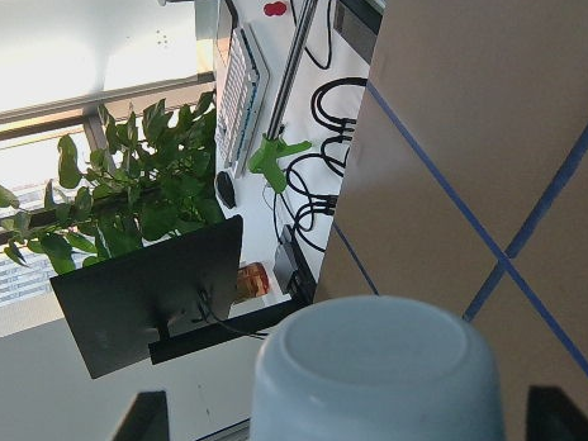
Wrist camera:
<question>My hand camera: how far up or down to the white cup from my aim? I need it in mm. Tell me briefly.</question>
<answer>Around 21mm up, I think.</answer>
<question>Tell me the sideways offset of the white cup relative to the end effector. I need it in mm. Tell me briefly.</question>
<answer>Approximately 4mm right.</answer>
